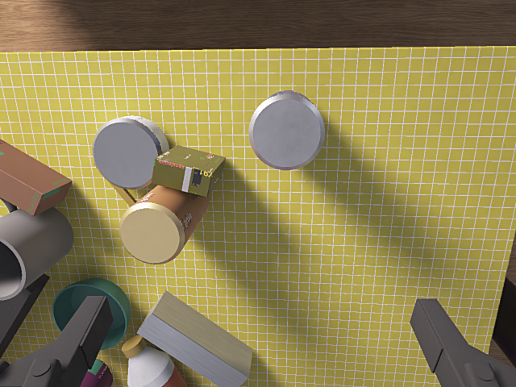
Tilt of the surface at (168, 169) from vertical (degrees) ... 90
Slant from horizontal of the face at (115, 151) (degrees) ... 0
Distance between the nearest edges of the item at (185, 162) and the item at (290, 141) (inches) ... 2.1
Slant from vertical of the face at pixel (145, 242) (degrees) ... 90
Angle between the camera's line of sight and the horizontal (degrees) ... 72
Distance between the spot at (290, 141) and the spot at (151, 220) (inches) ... 6.0
